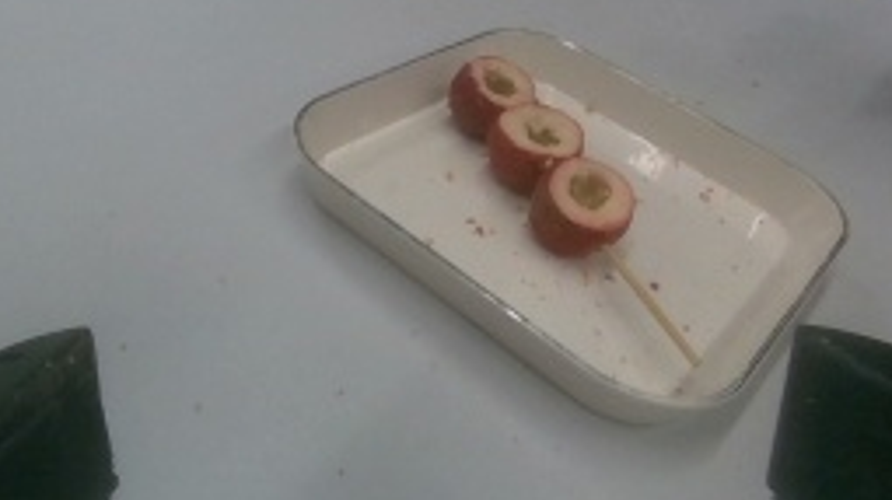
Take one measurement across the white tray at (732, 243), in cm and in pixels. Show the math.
Actual size ≈ 15.1 cm
Opposite edges: (396, 70), (771, 345)
Apparent size = √((771 − 396)² + (345 − 70)²) = 465 px
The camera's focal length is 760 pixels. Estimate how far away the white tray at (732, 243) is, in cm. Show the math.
Distance = focal length × actual size / apparent size = 760 × 15.1 / 465 = 24.7 cm
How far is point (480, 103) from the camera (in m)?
0.26
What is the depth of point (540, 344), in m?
0.19
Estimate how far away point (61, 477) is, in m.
0.08
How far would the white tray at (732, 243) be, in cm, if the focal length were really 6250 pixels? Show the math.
Distance = focal length × actual size / apparent size = 6250 × 15.1 / 465 = 203.0 cm
